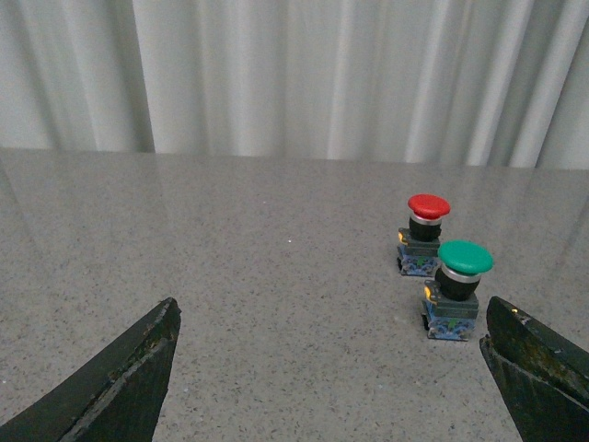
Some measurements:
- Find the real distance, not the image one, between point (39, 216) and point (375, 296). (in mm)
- about 414 mm
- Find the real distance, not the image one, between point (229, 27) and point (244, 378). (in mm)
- about 535 mm
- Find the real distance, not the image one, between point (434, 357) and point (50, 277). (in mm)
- about 353 mm
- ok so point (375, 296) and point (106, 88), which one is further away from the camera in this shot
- point (106, 88)
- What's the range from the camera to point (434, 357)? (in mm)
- about 280 mm
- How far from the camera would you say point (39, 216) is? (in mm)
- about 451 mm
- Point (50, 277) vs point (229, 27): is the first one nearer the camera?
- yes
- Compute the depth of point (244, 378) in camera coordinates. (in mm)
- about 258 mm
